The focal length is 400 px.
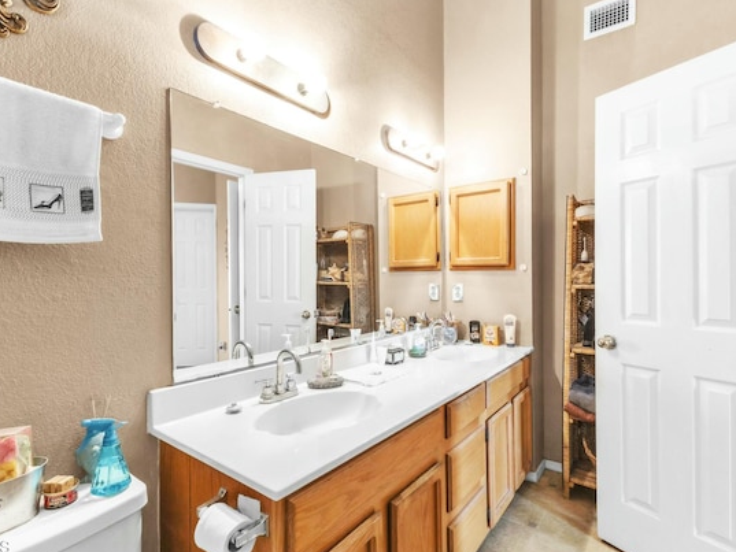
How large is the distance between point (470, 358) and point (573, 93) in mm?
1703

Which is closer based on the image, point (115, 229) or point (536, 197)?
point (115, 229)

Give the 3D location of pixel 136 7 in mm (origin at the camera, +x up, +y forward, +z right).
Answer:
(764, 1121, -661)

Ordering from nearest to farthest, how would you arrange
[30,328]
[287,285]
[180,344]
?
[30,328] < [180,344] < [287,285]

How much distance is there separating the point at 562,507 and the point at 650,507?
0.52m

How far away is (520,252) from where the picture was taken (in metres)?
2.41

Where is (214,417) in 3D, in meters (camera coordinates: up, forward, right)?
(-0.44, 1.21, -0.48)

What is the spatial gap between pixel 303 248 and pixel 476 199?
1.32 metres

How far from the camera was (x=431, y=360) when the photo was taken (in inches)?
80.6

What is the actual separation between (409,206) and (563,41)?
137cm

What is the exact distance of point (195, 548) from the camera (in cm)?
104

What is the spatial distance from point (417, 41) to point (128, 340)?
7.55 feet

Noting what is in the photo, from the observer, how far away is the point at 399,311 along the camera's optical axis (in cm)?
233

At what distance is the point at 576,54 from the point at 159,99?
2389 mm

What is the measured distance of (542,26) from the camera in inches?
99.3

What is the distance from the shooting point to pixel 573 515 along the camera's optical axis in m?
2.07

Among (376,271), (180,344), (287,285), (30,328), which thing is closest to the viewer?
(30,328)

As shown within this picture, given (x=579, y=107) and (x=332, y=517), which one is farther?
(x=579, y=107)

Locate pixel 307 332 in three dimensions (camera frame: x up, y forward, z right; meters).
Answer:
(-0.24, 1.71, -0.26)

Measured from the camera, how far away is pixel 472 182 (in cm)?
259

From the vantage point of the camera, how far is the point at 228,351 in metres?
1.38

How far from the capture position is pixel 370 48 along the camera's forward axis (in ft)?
6.74
